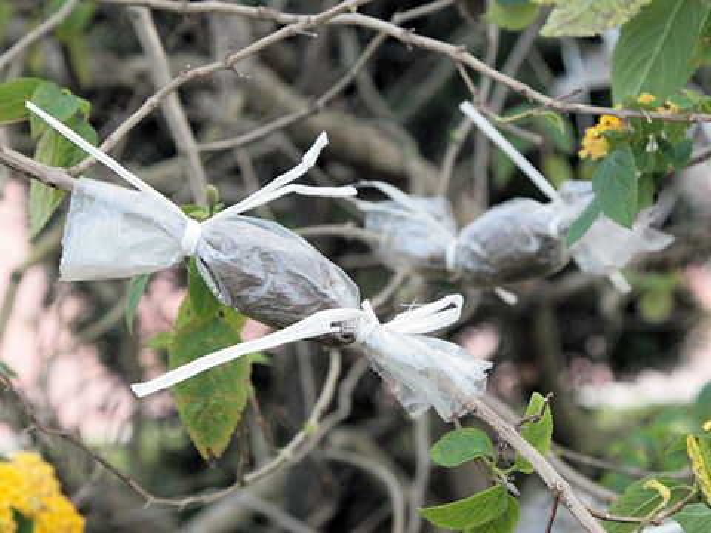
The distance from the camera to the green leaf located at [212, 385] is 48 cm.
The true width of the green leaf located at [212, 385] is 3 cm.
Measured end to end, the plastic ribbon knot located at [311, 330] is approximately 12 cm.
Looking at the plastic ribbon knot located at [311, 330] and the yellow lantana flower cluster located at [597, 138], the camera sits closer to the plastic ribbon knot.
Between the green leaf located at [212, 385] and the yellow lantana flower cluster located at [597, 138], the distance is 19 cm.
